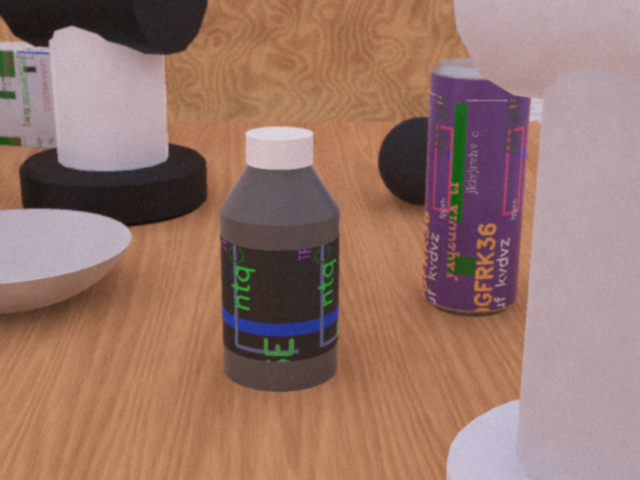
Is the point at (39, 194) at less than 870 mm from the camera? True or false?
True.
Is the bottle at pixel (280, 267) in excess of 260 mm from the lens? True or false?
True.
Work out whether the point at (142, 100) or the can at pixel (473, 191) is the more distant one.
The point at (142, 100).
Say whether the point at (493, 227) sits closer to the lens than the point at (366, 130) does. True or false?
True.
